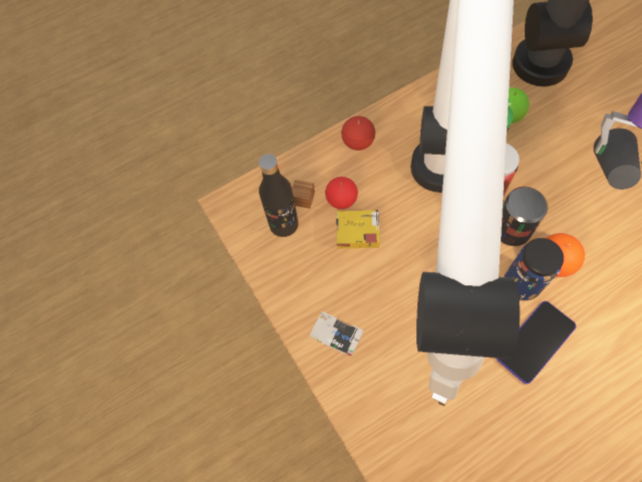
How much distance separates the camera from the box seen at <357, 229>? Round it.
109 centimeters.
Depth-wise, the point at <19, 50> or the block seen at <303, 193>: which comes first?
The block seen at <303, 193>.
Next, the distance between the card seen at <336, 333> and the point at <350, 126>. Round it.
42 centimeters.
Compare the depth of the point at <607, 309> and the point at <563, 72>. Which is farther?
The point at <563, 72>.
If I'm looking through this camera, how far away is the bottle seen at <277, 198>? Round it.
99 centimeters.
